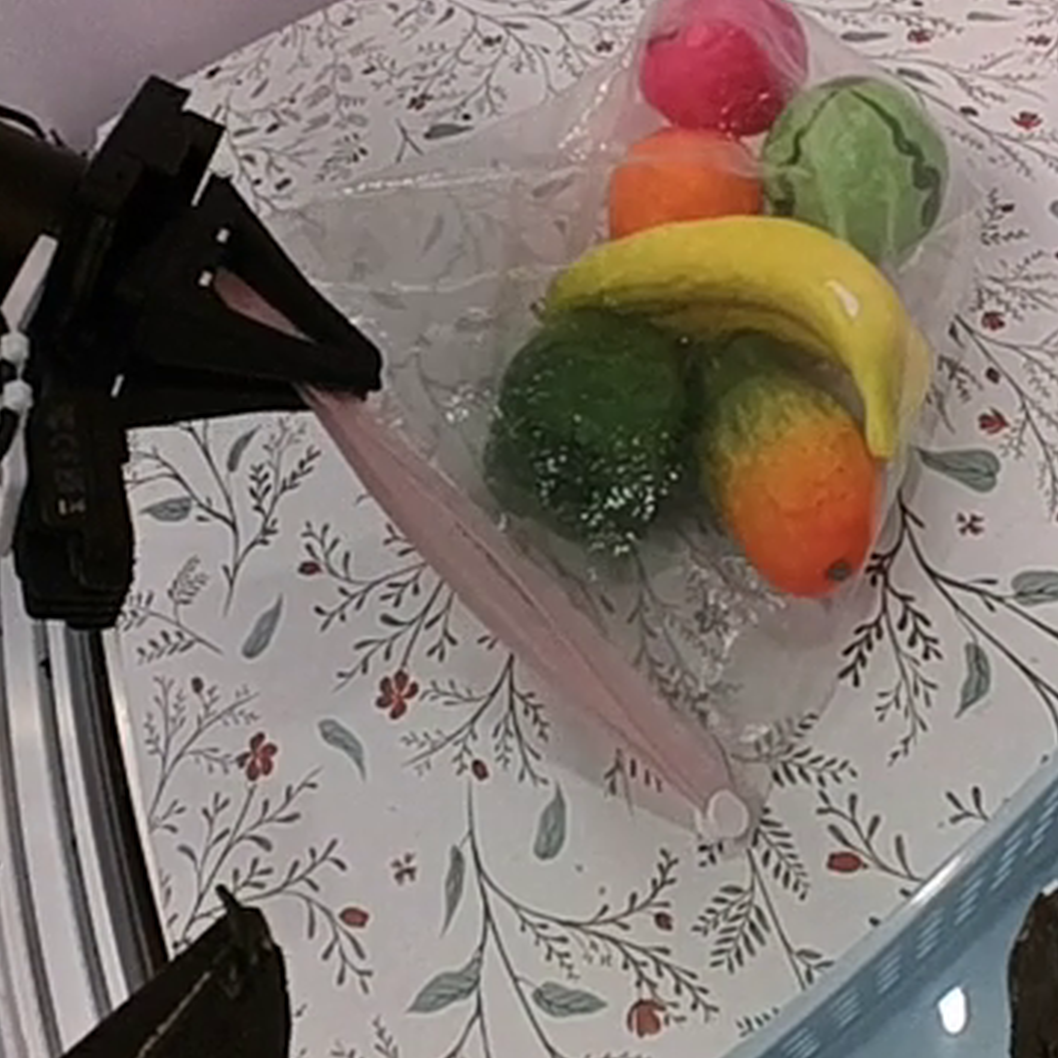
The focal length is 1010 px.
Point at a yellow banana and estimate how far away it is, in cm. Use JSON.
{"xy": [788, 281], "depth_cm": 35.2}
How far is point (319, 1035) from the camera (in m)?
0.290
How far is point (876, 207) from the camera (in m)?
0.372
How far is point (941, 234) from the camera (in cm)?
41.7
